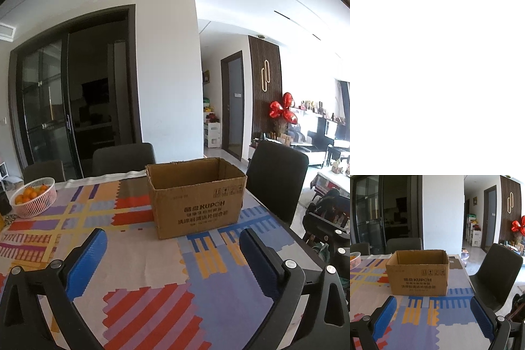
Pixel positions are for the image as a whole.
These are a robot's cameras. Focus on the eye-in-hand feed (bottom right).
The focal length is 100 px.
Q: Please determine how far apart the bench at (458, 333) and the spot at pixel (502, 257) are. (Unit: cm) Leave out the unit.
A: 65.4
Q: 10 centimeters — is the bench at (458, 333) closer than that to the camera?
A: No.
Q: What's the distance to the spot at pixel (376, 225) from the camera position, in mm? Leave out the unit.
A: 1576
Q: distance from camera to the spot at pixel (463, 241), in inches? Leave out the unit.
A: 166.9
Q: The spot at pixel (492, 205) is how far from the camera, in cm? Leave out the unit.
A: 267.5
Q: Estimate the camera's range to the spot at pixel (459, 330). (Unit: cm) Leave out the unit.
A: 27.1
